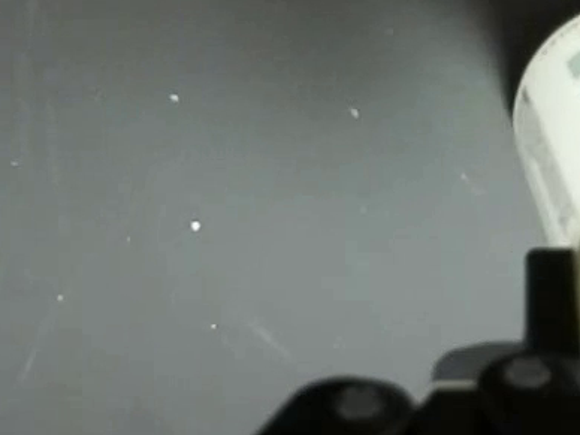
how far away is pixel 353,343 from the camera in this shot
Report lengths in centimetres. 27.4 centimetres
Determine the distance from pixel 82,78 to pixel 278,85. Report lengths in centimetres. 4.1 centimetres
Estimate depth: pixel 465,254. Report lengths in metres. 0.262 metres
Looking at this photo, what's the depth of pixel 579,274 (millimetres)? 150 millimetres
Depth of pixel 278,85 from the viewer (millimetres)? 247 millimetres
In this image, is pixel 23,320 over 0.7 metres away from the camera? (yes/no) no
